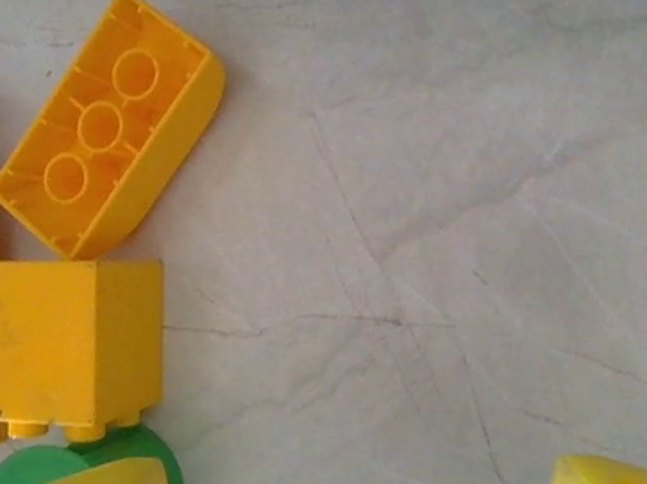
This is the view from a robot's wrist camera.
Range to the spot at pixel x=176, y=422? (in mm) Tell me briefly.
About 191 millimetres from the camera.
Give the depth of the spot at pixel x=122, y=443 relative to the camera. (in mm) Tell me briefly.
180 millimetres or so.
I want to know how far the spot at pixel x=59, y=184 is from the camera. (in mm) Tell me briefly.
Around 180 millimetres.
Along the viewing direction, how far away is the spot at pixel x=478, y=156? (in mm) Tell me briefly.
171 millimetres, roughly.
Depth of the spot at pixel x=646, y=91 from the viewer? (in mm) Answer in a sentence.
I'd say 160 millimetres.
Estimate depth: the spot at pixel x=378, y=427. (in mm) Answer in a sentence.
Its depth is about 176 millimetres.
